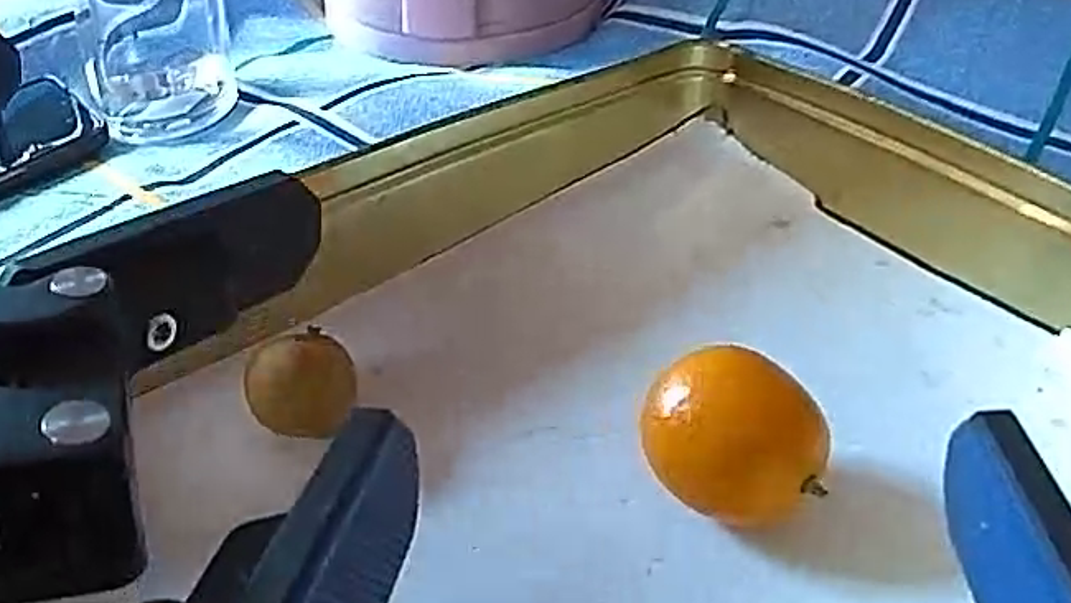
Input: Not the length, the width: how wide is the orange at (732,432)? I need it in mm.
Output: 40 millimeters
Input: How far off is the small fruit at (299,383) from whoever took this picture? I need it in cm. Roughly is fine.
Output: 22 centimeters
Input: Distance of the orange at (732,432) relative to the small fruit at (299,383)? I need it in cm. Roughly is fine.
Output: 10 centimeters
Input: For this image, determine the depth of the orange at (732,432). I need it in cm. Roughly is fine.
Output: 20 centimeters
